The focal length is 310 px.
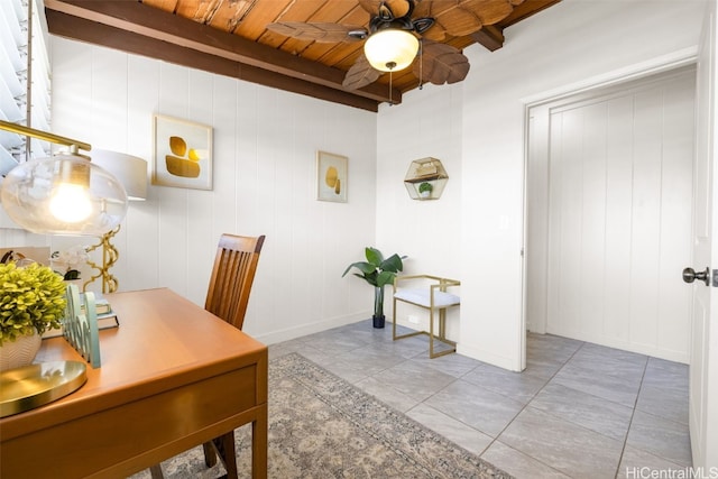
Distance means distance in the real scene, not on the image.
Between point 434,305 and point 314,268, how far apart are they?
1.37 m

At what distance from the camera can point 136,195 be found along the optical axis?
6.33ft

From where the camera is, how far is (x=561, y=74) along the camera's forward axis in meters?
2.22

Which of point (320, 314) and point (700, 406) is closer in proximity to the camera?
point (700, 406)

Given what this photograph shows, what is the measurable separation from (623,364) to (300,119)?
371 centimetres

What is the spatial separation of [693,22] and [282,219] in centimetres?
316

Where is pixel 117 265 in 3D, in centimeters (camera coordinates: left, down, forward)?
(181, 19, 233)

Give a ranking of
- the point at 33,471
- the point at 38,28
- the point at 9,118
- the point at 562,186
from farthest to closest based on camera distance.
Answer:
the point at 562,186 → the point at 38,28 → the point at 9,118 → the point at 33,471

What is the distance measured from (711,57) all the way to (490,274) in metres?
1.75

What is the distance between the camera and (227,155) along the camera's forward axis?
9.30ft

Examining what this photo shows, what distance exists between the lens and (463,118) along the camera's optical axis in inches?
110

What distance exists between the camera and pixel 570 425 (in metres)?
1.79

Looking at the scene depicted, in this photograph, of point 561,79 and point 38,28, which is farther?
point 561,79

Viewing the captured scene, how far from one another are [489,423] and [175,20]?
344cm

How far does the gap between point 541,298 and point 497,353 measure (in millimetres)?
1254

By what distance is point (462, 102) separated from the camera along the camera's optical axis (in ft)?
9.59

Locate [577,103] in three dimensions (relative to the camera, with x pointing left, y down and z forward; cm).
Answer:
(-225, -140, 323)

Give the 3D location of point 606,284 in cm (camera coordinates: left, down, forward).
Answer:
(-243, 44, 307)

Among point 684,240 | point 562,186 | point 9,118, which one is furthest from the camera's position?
point 562,186

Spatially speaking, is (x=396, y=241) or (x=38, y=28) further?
(x=396, y=241)

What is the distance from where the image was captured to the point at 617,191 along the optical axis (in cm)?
302

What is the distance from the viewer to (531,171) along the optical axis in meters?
3.52

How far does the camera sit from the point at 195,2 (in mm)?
2170
